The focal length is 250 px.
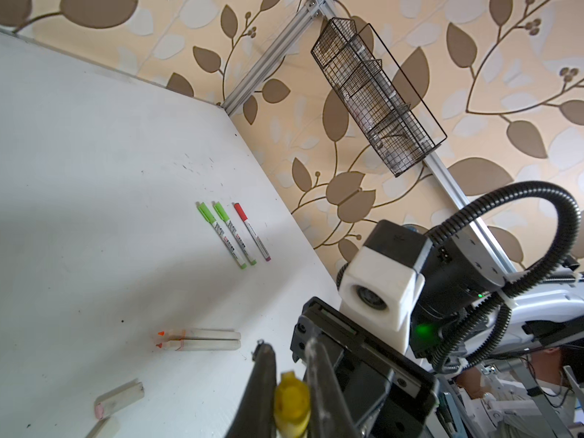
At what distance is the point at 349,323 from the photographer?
7.21 inches

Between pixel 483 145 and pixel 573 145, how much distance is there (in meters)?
0.17

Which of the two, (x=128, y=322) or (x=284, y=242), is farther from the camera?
(x=284, y=242)

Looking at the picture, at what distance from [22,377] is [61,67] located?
0.42m

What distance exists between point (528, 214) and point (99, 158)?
91.3 centimetres

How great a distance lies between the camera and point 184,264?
372 mm

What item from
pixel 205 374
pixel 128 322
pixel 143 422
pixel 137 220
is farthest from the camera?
pixel 137 220

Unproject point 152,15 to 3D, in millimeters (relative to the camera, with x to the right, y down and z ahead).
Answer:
(-271, -371, 474)

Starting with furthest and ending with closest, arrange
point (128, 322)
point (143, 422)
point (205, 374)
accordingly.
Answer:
point (205, 374) → point (128, 322) → point (143, 422)

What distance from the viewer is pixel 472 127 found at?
0.62 m

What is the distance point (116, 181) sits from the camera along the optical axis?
356mm

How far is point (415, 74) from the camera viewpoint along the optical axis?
2.123ft

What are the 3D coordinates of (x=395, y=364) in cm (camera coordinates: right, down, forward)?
(7.1, 9.3, 16.8)

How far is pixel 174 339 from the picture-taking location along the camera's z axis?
29.7 cm

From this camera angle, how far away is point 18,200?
0.836ft

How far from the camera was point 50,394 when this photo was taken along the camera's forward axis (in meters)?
0.20

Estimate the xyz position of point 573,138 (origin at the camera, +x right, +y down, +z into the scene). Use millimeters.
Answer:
(646, -173, 556)

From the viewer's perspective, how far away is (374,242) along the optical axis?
13.4cm

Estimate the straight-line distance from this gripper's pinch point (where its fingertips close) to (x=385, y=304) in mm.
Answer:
62

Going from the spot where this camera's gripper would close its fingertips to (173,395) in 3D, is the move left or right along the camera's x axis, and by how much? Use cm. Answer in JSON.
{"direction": "left", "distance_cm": 13.1}

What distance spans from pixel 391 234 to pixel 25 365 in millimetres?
303

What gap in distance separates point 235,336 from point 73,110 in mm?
398

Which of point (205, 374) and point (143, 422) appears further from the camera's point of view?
point (205, 374)

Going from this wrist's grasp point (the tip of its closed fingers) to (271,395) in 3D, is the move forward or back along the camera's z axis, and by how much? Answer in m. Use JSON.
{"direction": "back", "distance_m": 0.024}

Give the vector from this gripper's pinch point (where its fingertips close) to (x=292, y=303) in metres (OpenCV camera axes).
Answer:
(0.002, 0.122, 0.441)

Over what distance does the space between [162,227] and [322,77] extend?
619 millimetres
